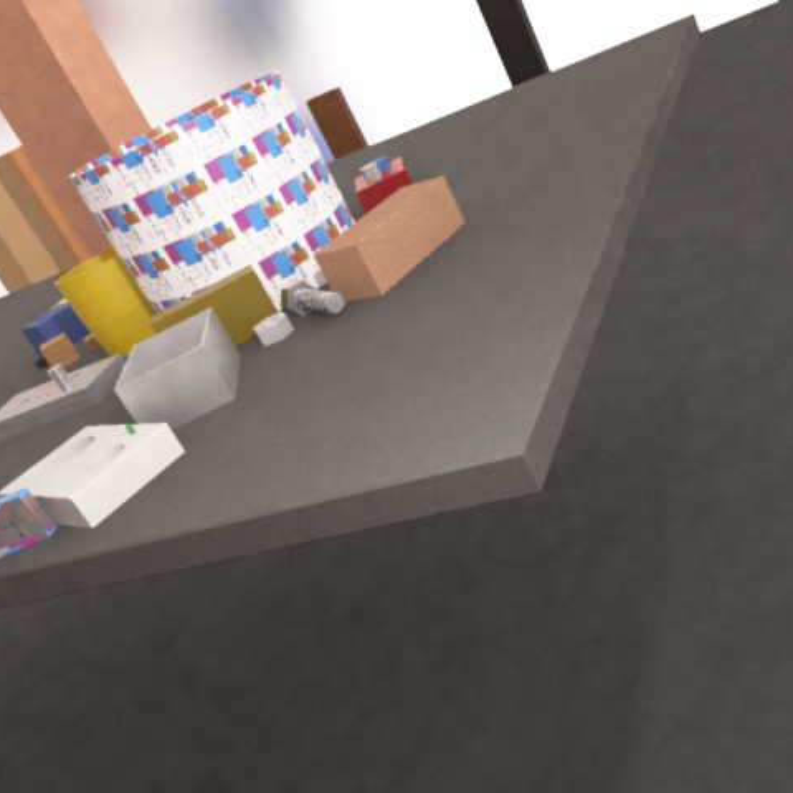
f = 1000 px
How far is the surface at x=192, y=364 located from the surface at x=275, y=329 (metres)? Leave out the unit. 0.12
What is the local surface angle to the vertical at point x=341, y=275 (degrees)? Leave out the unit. 0
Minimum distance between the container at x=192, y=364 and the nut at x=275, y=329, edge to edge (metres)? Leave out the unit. 0.02
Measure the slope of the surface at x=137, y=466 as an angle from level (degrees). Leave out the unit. 90
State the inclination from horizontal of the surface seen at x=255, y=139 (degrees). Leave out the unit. 90
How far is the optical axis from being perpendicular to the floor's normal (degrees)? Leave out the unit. 21
